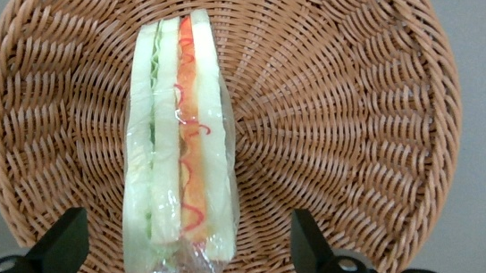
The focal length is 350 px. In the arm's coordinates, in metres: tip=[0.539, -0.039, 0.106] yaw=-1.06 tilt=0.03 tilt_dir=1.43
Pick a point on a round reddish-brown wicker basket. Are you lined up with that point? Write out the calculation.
Round reddish-brown wicker basket: pixel (337, 61)
Where the gripper would land: (191, 214)
Gap right in the image ≈ 0.094 m
Gap up in the image ≈ 0.069 m
Image right, in the arm's axes = (cos(yaw), sin(yaw)) = (cos(-1.06), sin(-1.06)) = (0.489, -0.872)
Image up, in the arm's axes = (-sin(yaw), cos(yaw)) = (0.872, 0.489)
Move = gap right × image right + gap up × image up = 0.094 × (0.489, -0.872) + 0.069 × (0.872, 0.489) = (0.106, -0.048) m
Goal = tip + move = (0.539, -0.039) + (0.106, -0.048) = (0.645, -0.087) m
Distance to move = √(0.106² + (-0.048)²) = 0.116 m
Lined up (within 0.02 m)? 0.116 ≥ 0.02, so no
